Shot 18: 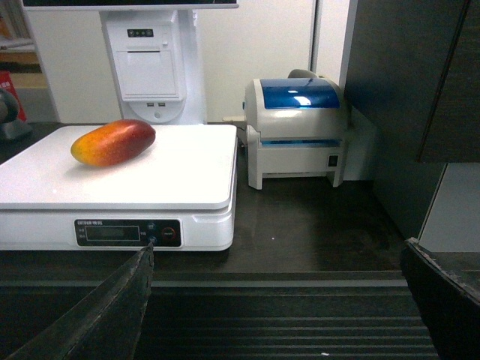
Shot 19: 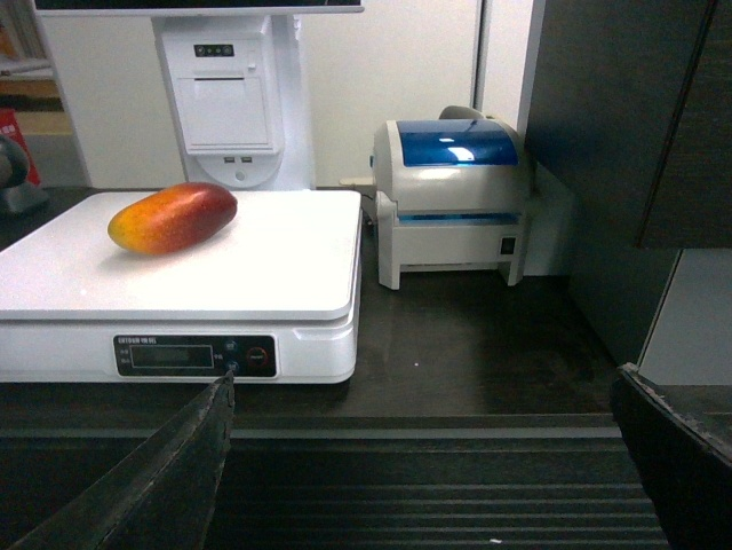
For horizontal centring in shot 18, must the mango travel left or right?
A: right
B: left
A
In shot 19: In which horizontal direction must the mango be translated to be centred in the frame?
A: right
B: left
A
